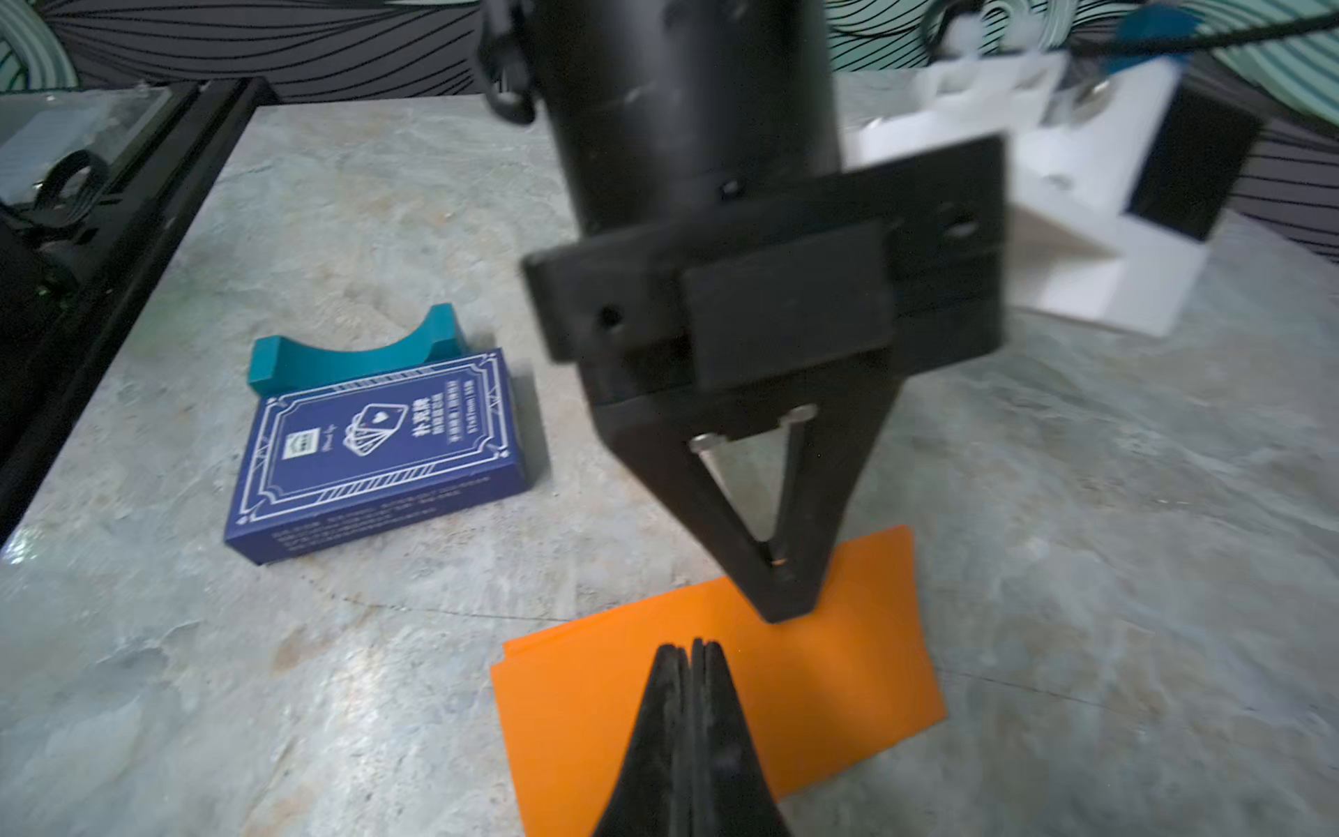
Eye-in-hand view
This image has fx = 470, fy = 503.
Looking at the paper and the blue card box, what sits nearer the lens is the paper.
The estimated width of the blue card box is 2.4 inches.
